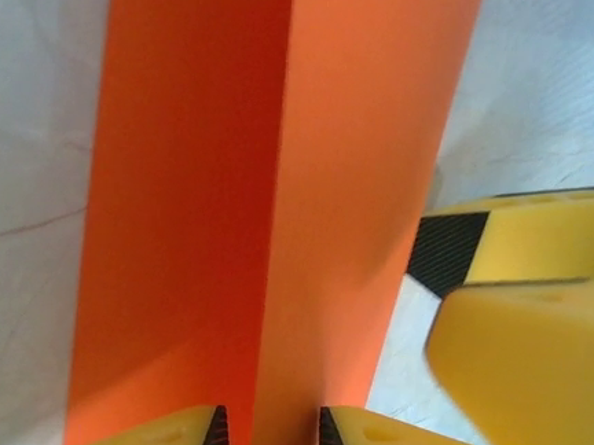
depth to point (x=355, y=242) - 9.4cm
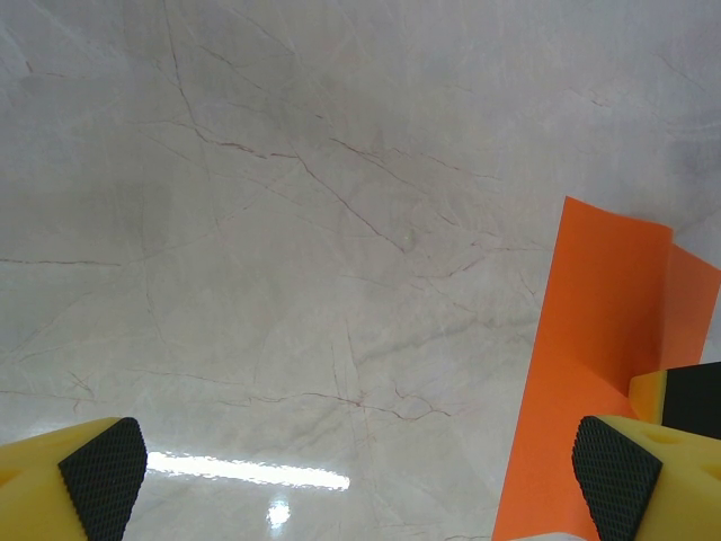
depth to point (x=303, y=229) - 16.7cm
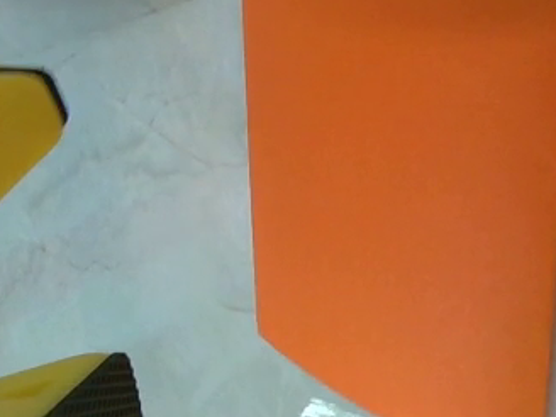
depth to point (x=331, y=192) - 17.4cm
